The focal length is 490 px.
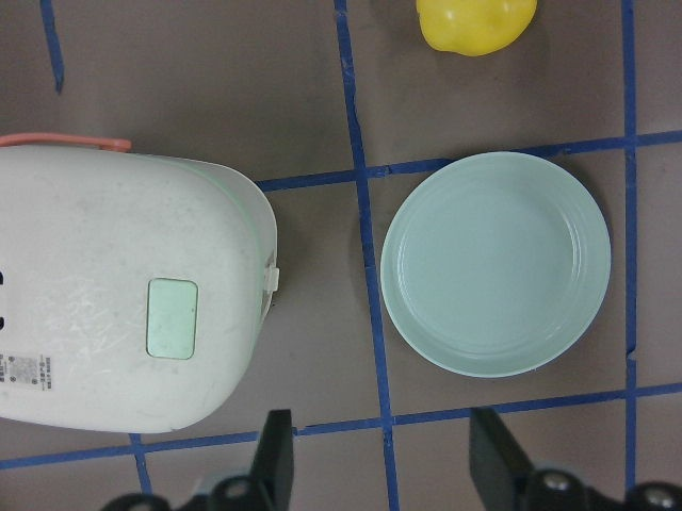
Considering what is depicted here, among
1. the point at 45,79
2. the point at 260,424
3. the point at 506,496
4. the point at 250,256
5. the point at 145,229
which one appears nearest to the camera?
the point at 506,496

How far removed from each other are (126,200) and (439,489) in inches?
16.35

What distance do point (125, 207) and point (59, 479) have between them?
38.5 centimetres

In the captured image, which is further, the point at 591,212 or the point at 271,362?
the point at 271,362

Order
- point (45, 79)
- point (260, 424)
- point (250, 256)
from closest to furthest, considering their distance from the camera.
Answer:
1. point (250, 256)
2. point (45, 79)
3. point (260, 424)

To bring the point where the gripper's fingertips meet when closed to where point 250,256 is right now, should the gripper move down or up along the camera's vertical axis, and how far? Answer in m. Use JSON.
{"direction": "up", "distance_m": 0.058}

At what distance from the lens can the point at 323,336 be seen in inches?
18.33

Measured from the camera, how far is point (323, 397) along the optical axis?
47.7cm

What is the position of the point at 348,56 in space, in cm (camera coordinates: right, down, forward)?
(0.1, -16.6, 41.8)

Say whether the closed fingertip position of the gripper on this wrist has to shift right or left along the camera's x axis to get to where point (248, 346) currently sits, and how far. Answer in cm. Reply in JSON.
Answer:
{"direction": "left", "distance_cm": 6.9}

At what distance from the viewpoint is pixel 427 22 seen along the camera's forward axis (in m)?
0.382

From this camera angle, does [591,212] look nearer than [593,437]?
Yes

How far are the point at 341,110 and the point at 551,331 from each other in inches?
10.88

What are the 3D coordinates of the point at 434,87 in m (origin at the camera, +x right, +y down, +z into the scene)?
(0.074, -0.141, 0.423)

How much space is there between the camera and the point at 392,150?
433 millimetres

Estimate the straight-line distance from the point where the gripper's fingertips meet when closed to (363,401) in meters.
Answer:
0.330

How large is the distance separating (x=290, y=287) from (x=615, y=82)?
1.107 ft

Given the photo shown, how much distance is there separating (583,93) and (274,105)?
0.267 metres

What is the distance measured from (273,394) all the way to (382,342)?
0.384 feet

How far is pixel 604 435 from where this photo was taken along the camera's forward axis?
0.487 m

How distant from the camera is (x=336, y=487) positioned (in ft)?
1.626

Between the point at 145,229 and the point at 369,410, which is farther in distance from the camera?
the point at 369,410

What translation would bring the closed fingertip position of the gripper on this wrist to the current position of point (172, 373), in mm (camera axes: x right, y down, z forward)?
(-108, 7, 114)

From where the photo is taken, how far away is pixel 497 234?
0.439 m

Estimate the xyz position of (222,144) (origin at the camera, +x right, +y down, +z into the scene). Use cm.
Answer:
(-10.9, -9.4, 43.0)

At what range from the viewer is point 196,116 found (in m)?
0.426

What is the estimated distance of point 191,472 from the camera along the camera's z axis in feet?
1.612
